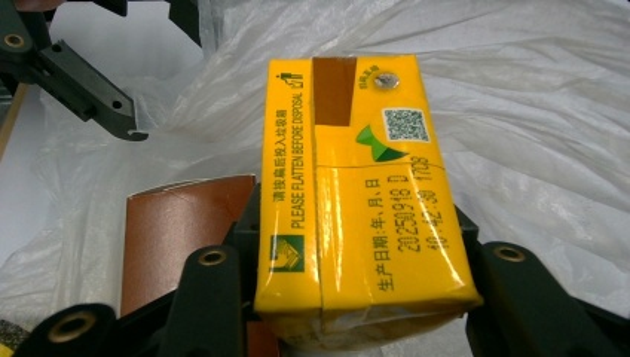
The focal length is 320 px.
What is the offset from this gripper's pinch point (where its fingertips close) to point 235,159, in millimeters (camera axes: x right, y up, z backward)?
(-41, 14, -21)

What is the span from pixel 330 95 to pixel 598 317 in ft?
0.216

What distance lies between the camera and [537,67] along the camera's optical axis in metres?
0.097

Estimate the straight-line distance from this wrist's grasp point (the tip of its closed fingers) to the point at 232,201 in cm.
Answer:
4.1

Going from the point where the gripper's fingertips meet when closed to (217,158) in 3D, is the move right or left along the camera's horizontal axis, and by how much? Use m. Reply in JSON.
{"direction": "left", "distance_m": 0.049}

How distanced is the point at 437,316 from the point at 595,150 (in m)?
0.088

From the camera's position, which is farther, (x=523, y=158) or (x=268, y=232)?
(x=523, y=158)

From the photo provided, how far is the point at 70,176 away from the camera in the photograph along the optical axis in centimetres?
14.7

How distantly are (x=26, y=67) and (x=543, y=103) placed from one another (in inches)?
7.00

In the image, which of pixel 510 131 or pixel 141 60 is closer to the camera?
pixel 510 131

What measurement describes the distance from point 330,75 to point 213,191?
0.071 m

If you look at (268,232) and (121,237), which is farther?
(121,237)

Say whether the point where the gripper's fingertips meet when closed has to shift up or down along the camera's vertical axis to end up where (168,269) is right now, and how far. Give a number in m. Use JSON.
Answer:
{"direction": "down", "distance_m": 0.024}

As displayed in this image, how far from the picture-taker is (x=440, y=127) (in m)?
0.135

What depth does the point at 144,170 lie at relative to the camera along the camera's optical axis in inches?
5.64

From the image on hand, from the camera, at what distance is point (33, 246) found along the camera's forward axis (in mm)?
134

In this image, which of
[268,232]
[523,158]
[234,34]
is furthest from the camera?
[523,158]

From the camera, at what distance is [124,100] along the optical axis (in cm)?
12.1

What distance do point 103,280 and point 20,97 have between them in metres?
0.181

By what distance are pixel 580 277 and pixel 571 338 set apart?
15.7cm

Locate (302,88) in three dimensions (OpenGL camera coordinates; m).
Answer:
(-0.003, 0.020, -0.073)

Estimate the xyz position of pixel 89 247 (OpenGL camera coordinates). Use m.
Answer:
(-0.087, -0.027, -0.125)

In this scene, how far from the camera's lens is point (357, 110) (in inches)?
2.73

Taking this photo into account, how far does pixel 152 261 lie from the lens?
110mm

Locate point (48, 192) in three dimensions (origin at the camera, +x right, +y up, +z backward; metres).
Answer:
(-0.150, -0.008, -0.181)

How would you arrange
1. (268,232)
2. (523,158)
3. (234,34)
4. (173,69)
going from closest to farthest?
(268,232)
(234,34)
(523,158)
(173,69)

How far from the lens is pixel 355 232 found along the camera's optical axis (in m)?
0.060
